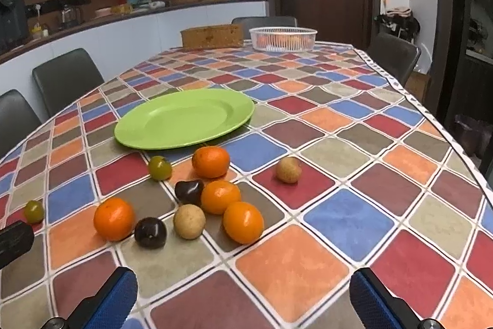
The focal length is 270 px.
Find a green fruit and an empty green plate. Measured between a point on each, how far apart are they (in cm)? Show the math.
Green fruit: pixel (159, 168), depth ≈ 27.8 cm
Empty green plate: pixel (184, 118), depth ≈ 41.0 cm
Offset in the image plane ≈ 9.2 cm
Depth offset = 41.0 − 27.8 = 13.2 cm
Total distance = √(offset in the image plane² + depth offset²) = √(9.2² + 13.2²) = 16.1 cm
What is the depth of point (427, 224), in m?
0.215
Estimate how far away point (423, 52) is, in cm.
148.6
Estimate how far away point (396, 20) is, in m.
1.510
